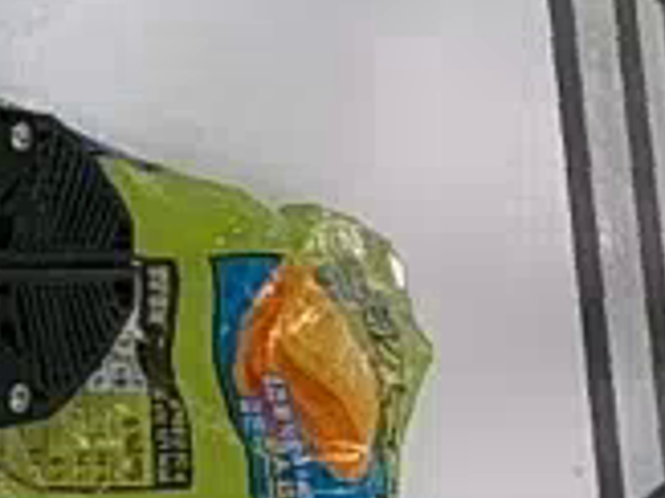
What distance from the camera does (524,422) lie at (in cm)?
45.7

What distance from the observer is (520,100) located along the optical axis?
51.4 centimetres

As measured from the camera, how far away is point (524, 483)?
44.7 cm

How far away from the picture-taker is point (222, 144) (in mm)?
290

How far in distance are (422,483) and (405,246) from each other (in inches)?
3.89

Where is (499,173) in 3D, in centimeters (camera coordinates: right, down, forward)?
(9.1, -4.1, 47.2)

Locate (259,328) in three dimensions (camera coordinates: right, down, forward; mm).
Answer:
(-22, 25, 282)

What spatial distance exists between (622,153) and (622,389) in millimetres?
958

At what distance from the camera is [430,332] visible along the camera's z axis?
15.03 inches

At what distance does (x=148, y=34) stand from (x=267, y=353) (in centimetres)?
10.4

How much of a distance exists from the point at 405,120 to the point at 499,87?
0.382 ft

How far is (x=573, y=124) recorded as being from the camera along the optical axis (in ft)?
9.767

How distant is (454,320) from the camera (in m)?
0.406

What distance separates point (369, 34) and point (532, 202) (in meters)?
0.180

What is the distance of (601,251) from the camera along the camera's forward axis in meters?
3.072

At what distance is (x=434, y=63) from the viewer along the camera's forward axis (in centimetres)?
42.3

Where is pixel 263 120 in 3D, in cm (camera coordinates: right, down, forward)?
(-2.3, -4.4, 30.8)
